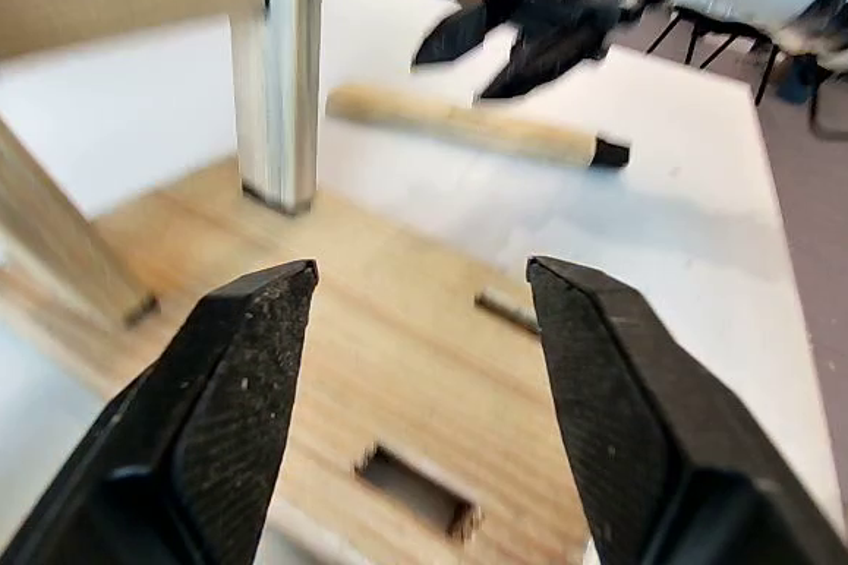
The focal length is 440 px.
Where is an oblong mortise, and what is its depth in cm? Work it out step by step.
Location: (390, 473)
Edges: (366, 454), (475, 528)
Size in pixels = sqrt((475 - 366)^2 + (528 - 454)^2) = 132 px
Real size: about 4.0 cm
Distance from the camera = focal length * real size / size in pixels = 440 * 4.0 / 132 = 13.3 cm
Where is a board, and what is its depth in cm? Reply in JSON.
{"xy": [416, 375], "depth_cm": 17.1}
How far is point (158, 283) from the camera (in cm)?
18.6
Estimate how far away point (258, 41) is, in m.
0.192
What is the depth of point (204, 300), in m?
0.073
